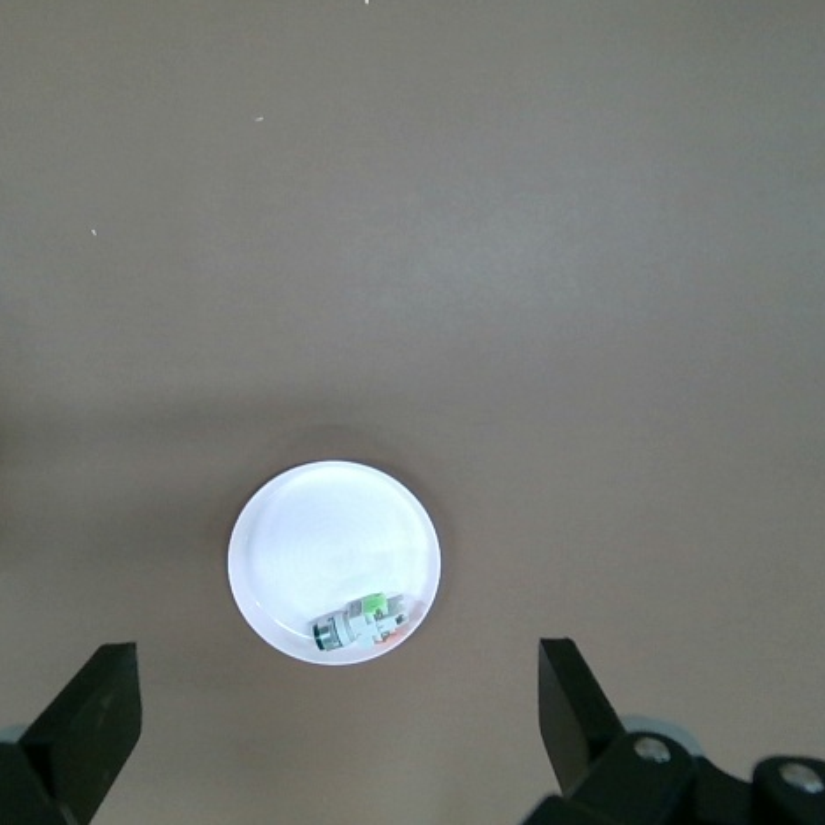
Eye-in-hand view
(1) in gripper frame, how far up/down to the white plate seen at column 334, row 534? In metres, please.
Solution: down by 0.101 metres
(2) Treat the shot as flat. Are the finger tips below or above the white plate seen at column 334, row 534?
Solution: below
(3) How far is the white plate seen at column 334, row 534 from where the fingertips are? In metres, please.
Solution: 0.433 metres
